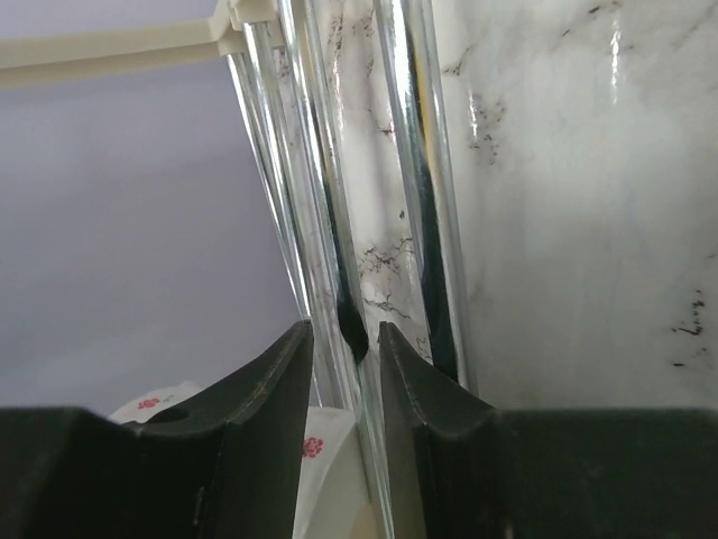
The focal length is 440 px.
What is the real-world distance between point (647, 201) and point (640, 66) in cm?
2.0

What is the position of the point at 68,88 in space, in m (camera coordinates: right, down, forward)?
(-0.172, -0.109, 0.254)

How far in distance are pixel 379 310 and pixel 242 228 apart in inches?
5.88

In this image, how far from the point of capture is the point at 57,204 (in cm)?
26.1

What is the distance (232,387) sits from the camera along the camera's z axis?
0.088 m

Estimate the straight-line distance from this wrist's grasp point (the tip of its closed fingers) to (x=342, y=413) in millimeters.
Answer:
39

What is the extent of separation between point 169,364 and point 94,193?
12.0cm

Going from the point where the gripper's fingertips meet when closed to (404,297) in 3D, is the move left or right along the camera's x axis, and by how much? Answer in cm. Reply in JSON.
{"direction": "right", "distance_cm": 2.2}

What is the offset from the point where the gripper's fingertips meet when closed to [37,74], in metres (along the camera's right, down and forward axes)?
(-0.135, -0.106, 0.040)

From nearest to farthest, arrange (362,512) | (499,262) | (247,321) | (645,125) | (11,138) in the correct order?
(645,125) < (499,262) < (362,512) < (11,138) < (247,321)

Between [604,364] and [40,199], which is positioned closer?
[604,364]

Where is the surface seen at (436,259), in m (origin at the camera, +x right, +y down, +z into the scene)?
(0.017, -0.003, 0.097)

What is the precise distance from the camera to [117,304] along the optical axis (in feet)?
0.924

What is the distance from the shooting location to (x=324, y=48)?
17.3cm

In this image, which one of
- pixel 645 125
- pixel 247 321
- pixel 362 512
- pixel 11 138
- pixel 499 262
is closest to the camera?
pixel 645 125

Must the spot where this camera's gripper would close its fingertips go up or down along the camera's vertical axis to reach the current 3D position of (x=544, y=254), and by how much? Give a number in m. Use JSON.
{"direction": "up", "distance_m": 0.023}

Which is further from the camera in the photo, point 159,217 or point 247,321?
point 247,321

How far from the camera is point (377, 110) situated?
0.147m

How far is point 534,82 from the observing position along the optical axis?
8.4 centimetres

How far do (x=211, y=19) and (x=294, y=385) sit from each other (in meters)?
0.183

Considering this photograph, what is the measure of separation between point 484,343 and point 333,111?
11.3 cm

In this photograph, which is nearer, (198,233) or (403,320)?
(403,320)

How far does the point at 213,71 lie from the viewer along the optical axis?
0.921 ft

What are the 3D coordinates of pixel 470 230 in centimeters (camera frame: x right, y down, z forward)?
(2.9, -1.2, 11.6)

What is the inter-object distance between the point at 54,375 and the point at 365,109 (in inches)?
10.22

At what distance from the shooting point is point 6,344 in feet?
0.860

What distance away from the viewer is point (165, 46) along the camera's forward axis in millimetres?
201
